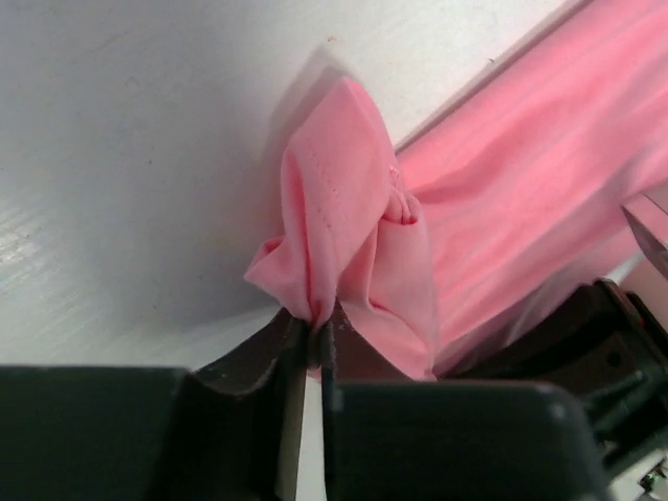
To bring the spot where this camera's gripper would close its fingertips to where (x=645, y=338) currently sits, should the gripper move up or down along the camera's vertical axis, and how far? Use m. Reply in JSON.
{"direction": "down", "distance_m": 0.021}

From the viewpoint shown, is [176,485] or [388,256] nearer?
[176,485]

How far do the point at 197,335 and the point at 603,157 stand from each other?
0.20m

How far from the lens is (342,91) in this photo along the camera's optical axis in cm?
11.4

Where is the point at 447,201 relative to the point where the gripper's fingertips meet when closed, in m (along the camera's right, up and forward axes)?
(0.050, 0.037, 0.008)

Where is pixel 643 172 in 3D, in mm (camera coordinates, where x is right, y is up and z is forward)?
(169, 44, 220)

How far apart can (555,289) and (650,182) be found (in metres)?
0.08

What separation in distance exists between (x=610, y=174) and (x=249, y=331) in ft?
0.64

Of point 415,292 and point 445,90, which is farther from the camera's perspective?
point 415,292

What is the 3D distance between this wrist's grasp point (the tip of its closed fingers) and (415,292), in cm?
4.2

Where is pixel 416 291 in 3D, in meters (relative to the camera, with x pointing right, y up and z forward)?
(0.034, -0.015, 0.164)

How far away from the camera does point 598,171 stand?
0.20 metres

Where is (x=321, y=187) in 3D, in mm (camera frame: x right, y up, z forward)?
(-3, 19, 119)

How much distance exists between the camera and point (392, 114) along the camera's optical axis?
129 mm

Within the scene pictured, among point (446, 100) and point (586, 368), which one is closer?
point (446, 100)

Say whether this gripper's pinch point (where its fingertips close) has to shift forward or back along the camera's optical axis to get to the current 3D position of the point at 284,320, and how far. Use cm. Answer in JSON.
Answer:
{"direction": "back", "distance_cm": 3.7}

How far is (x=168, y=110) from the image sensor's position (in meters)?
0.10

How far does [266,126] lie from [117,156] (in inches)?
1.48

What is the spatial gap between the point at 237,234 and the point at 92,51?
2.29 inches

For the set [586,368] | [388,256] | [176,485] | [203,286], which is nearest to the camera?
[176,485]

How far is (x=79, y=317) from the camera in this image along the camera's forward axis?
0.11 m

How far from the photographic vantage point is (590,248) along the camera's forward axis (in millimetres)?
235

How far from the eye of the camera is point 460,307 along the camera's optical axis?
8.16 inches

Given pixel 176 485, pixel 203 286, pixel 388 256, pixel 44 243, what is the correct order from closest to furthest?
1. pixel 176 485
2. pixel 44 243
3. pixel 203 286
4. pixel 388 256

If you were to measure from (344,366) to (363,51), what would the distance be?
8.5 centimetres

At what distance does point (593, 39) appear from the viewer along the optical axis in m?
0.15

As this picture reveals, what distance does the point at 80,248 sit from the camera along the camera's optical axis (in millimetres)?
102
